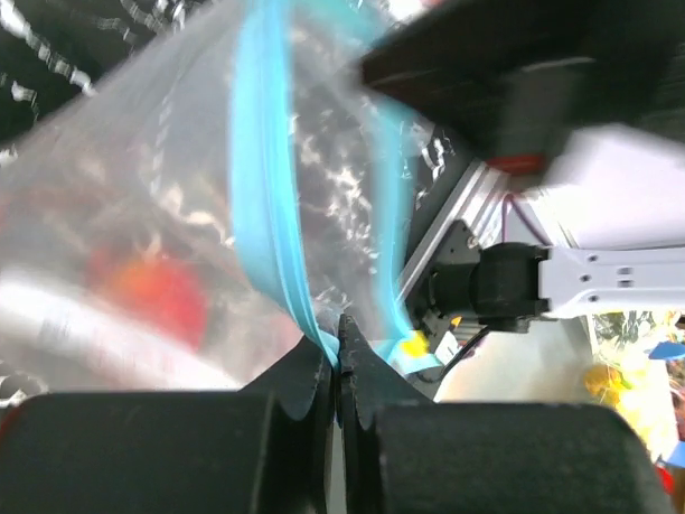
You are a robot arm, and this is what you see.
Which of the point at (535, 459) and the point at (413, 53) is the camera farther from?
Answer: the point at (413, 53)
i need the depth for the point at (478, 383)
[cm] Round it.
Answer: 57 cm
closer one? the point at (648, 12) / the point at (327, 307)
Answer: the point at (648, 12)
